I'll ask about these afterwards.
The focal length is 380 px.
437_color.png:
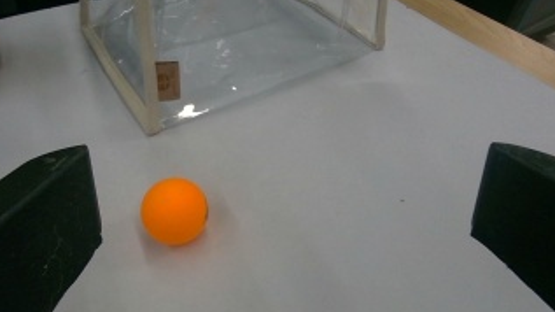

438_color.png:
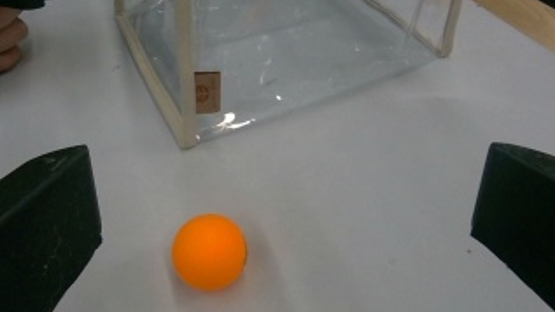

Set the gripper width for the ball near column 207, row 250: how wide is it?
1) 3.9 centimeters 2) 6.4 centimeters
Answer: 1
